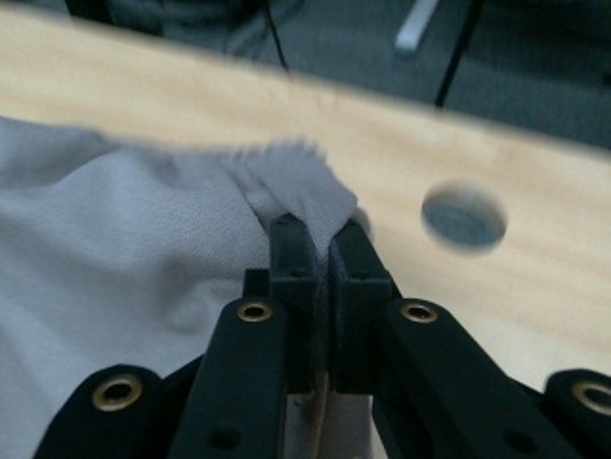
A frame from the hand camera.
Which sits closer to the camera, the surface at x=526, y=240 or the cloth at x=58, y=266, in this frame?
cloth at x=58, y=266

Could you estimate how far the surface at x=44, y=111 is from the camera? Give it in metres. Leave out the unit.
0.316

In terms of depth, which comes first from the camera: the surface at x=589, y=350 or the surface at x=413, y=331?
surface at x=413, y=331

does the surface at x=575, y=65 exceed 3 meters in distance from the camera
(yes/no)
no

Need depth of the surface at x=485, y=161 from the camera. Give it in metres. Leave out the unit.
0.303

Guess how far the surface at x=283, y=203 is from the lens. Give it in metres. Leave out the unit.
0.114

